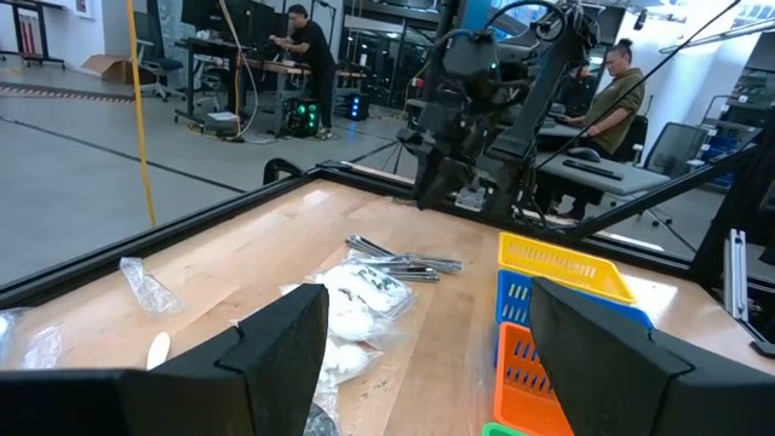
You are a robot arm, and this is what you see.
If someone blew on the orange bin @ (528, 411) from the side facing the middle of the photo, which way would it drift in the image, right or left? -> right
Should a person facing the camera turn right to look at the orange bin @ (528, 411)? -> no
